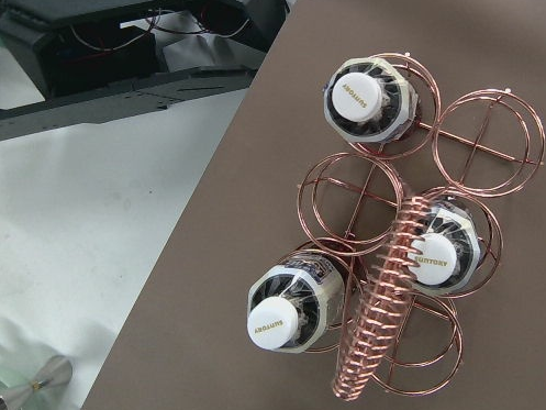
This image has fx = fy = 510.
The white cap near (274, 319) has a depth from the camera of 32.7 cm.
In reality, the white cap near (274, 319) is 3.2 cm wide.
